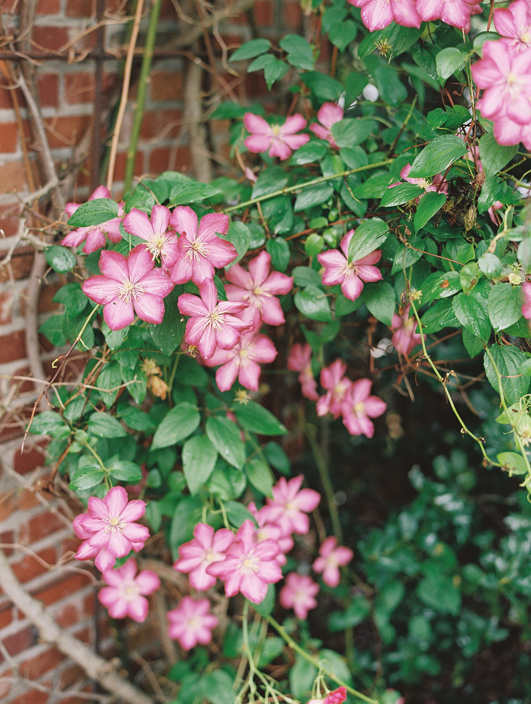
The scene depth at the surface at (x=3, y=166) is 1.78 m.
The scene depth at the brick at (x=62, y=589) is 2.10 m.
The scene depth at the surface at (x=17, y=19) is 1.74 m.
The scene depth at the surface at (x=437, y=226) is 1.52 m.
The scene depth at the surface at (x=209, y=256) is 1.41 m.
The straight-line distance between the surface at (x=3, y=166) and the brick at (x=62, y=589) is 1.14 m.
